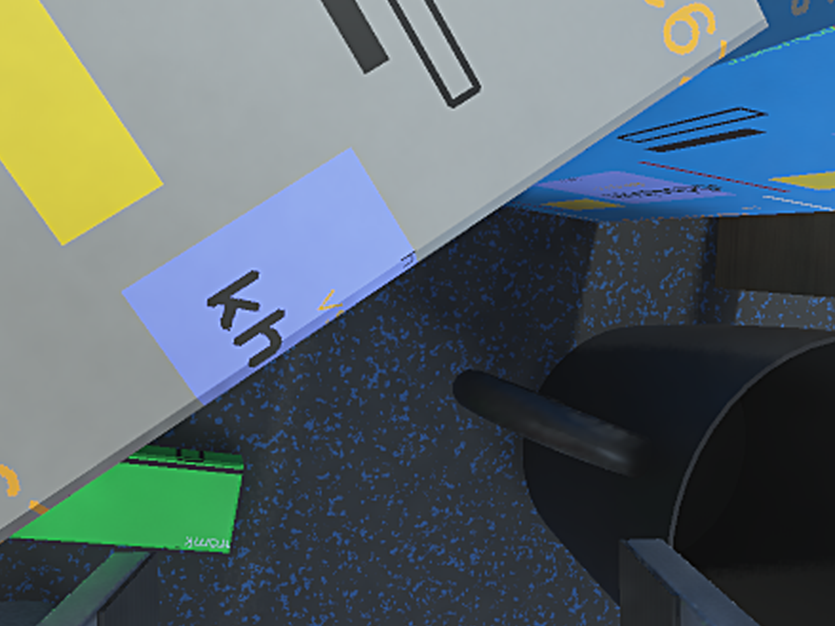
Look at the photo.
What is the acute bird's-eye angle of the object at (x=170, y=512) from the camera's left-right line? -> 10 degrees
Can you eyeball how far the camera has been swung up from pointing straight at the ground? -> 17 degrees
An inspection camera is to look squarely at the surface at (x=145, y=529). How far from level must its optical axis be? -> 90 degrees
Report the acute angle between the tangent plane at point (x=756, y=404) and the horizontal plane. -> 83 degrees
